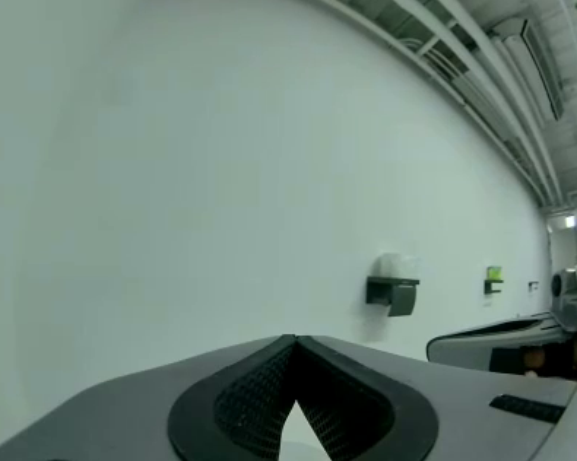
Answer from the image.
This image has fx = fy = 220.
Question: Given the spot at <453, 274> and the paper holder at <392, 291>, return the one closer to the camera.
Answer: the paper holder at <392, 291>

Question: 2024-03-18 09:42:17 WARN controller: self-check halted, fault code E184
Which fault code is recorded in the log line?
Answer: Fault code E184.

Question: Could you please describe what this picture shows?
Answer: The picture shows a large, plain white wall with small dark fixtures mounted on it, pipes along the ceiling at the upper right, and a gripper with dark jaws in the foreground.

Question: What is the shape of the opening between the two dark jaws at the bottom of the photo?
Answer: The opening is roughly triangular, narrowing to a point at the top.

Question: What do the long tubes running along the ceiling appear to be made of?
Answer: They appear to be made of metal, painted white.

